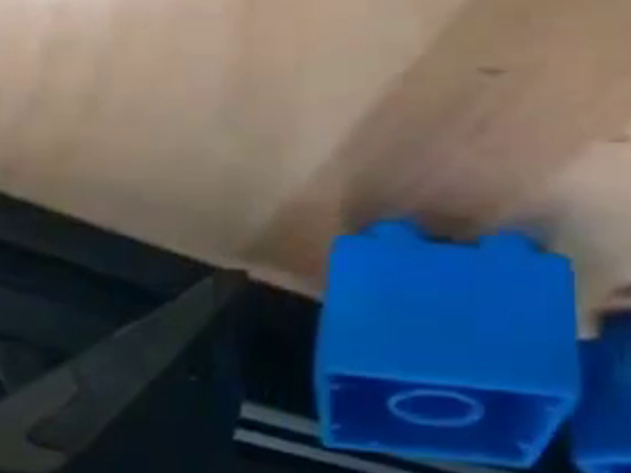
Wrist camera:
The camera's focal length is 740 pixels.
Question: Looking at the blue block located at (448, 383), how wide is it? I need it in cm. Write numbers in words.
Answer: three centimetres

